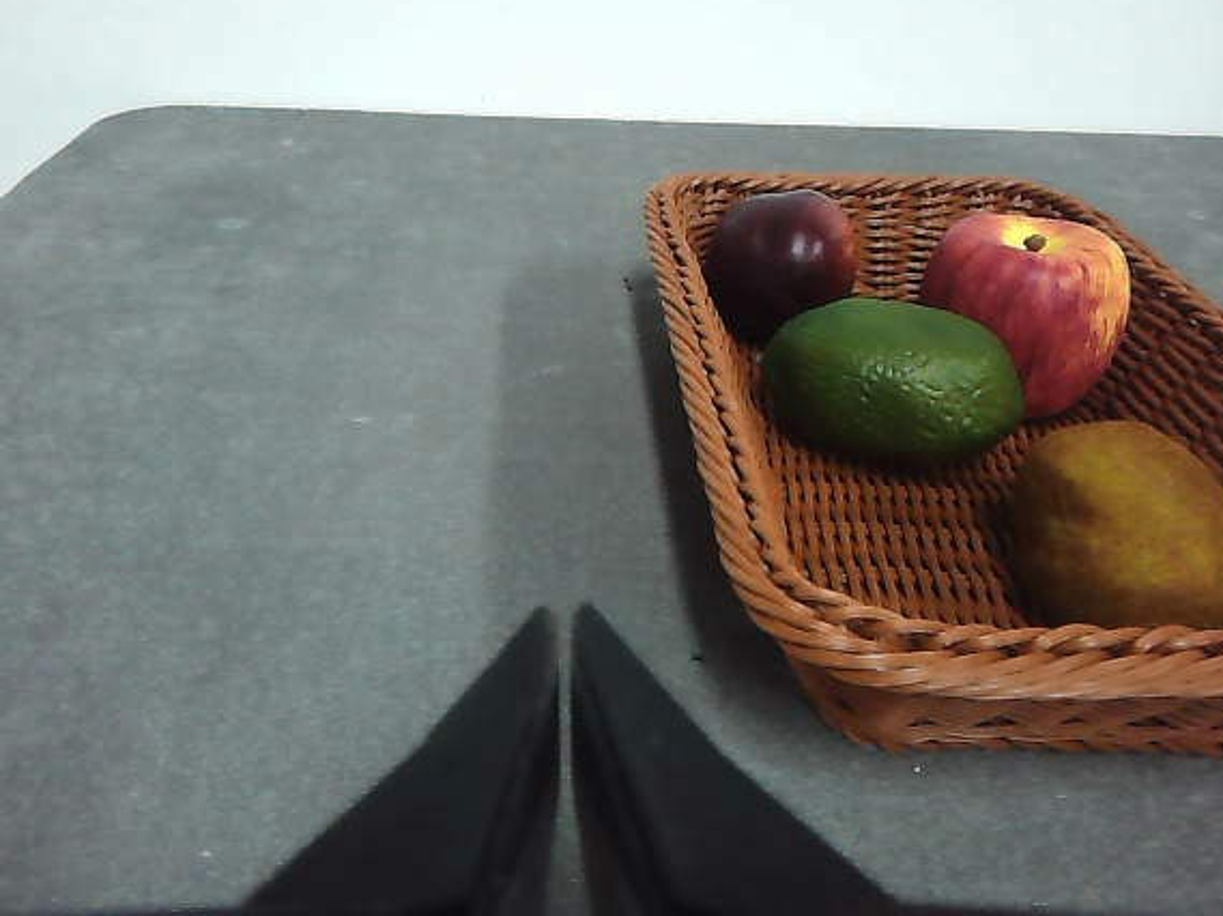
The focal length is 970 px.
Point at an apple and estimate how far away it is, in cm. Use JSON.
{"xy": [1028, 304], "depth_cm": 33.3}
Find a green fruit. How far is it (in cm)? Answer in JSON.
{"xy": [895, 375], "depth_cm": 31.0}
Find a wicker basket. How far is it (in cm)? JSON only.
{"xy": [873, 637], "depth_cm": 20.5}
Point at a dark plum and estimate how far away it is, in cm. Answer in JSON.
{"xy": [779, 259], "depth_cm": 37.8}
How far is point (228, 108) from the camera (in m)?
0.685
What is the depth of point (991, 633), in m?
0.203
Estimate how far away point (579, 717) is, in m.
0.111
